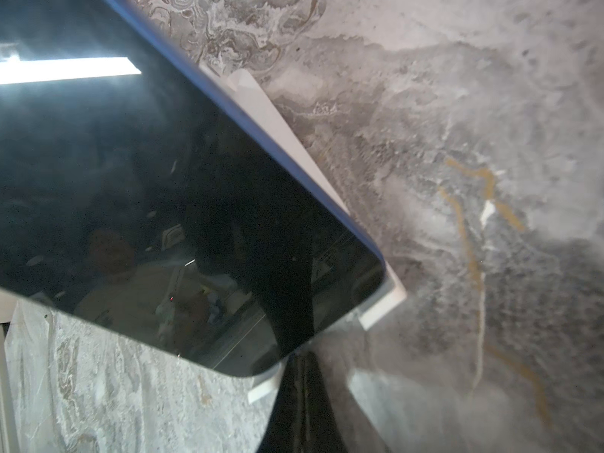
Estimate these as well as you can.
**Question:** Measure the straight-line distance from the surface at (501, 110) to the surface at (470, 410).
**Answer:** 83mm

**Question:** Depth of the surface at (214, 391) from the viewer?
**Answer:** 124mm

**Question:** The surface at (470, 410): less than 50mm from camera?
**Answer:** No

